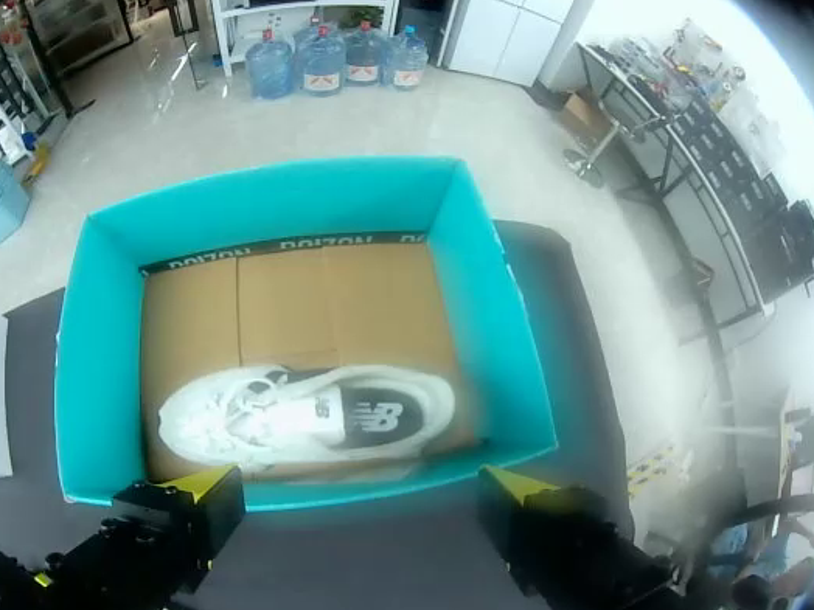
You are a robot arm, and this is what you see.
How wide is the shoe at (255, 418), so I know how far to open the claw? About 0.076 meters.
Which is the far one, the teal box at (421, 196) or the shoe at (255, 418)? The teal box lies farther out.
